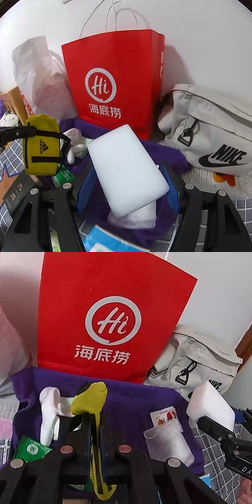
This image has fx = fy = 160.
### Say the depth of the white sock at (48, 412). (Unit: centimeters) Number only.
19.8

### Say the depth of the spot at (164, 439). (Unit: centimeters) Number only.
29.1

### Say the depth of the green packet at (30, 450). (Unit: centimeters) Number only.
17.9

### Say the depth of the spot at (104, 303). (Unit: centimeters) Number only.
20.3

